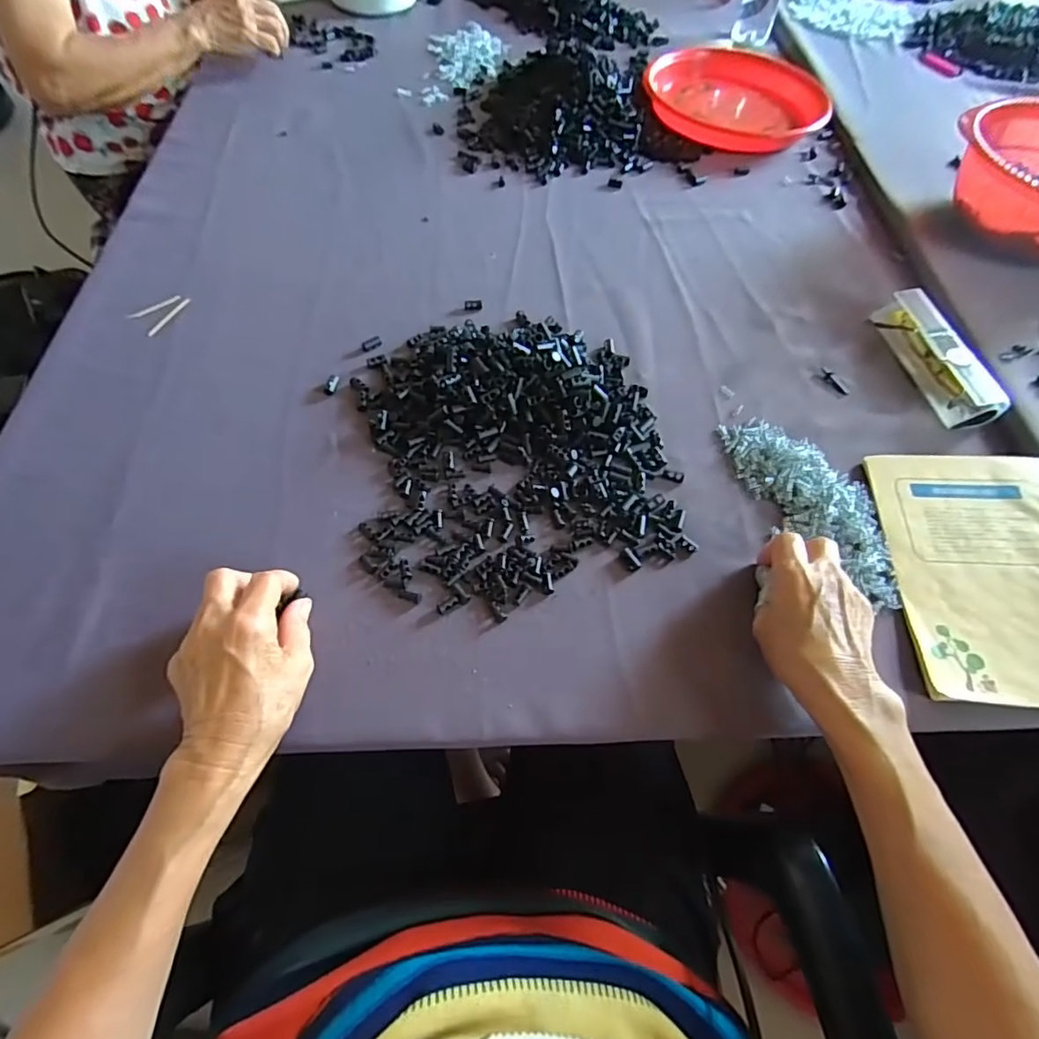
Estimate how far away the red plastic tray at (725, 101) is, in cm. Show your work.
Edge pixels: (642, 87), (832, 116)
Physical size ≈ 27.3 cm
Size in pixels = √((832 − 642)² + (116 − 87)²) = 192 px
Focal length ≈ 550 px
Depth = focal length × physical size / size in pixels = 550 × 27.3 / 192 = 78.2 cm
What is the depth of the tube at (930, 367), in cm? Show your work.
Edge pixels: (894, 293), (993, 421)
Physical size ≈ 15.7 cm
Size in pixels = √((993 − 894)² + (421 − 293)²) = 162 px
Depth = focal length × physical size / size in pixels = 550 × 15.7 / 162 = 53.3 cm
